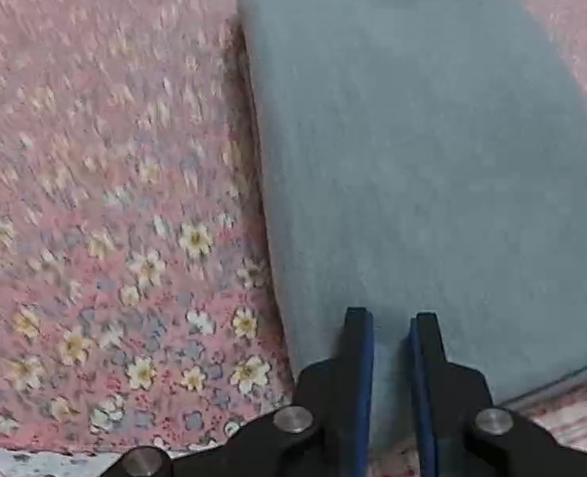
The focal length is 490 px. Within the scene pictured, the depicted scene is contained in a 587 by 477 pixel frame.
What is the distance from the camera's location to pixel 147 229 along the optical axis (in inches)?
6.25

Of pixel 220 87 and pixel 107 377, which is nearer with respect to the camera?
pixel 107 377

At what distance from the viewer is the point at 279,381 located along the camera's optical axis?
0.450 feet

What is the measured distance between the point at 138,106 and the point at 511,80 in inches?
6.58

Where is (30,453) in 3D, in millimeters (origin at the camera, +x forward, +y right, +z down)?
(112, -76, 60)

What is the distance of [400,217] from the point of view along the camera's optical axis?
152 mm

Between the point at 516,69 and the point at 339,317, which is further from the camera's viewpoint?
the point at 516,69

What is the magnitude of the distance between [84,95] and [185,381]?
0.13m

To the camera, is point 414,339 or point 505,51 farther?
point 505,51

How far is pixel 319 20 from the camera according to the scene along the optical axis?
19.8cm

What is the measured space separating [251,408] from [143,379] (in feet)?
0.10

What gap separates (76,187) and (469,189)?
141 mm

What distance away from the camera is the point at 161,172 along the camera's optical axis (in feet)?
0.57

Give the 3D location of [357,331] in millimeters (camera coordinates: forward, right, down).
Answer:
(111, 14, 22)

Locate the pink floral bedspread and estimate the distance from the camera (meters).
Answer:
[10,55], 0.200 meters

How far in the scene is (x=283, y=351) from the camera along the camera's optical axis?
5.61 inches

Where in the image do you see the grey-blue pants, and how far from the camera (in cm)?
(431, 151), 17.0 cm

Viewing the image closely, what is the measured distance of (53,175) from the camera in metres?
0.17

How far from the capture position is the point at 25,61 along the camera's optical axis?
0.20m
